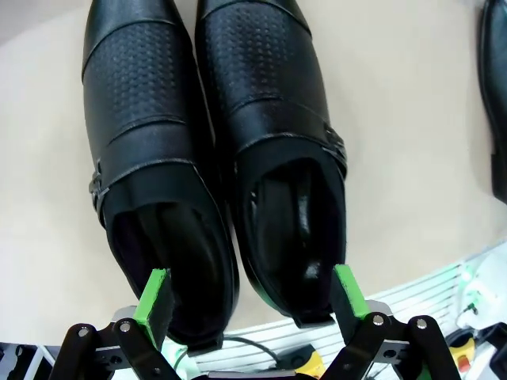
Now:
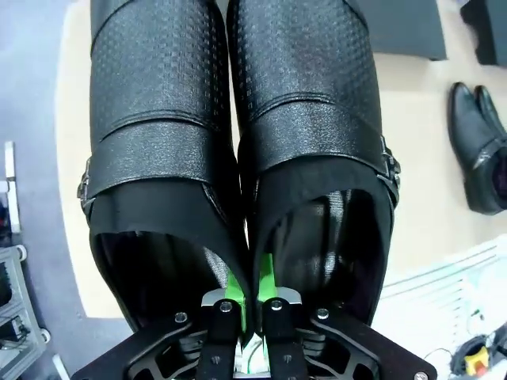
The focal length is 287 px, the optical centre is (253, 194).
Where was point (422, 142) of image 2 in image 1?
[439, 83]
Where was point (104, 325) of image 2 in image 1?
hidden
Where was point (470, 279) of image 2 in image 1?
[467, 270]
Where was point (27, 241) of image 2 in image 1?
out of view
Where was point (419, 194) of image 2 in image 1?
[425, 174]
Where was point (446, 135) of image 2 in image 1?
[474, 77]
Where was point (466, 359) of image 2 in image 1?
[449, 350]
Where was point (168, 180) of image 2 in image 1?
moved
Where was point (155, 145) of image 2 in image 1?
moved
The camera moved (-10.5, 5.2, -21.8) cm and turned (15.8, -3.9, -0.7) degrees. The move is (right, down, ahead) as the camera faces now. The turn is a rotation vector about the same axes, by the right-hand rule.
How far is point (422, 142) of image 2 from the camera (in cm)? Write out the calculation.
In image 1: (439, 83)
Lens distortion: too large to triangulate
Depth ≈ 46.3 cm
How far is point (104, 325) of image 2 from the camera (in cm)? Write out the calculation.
In image 1: hidden, so can't triangulate
Depth ≈ 129.5 cm
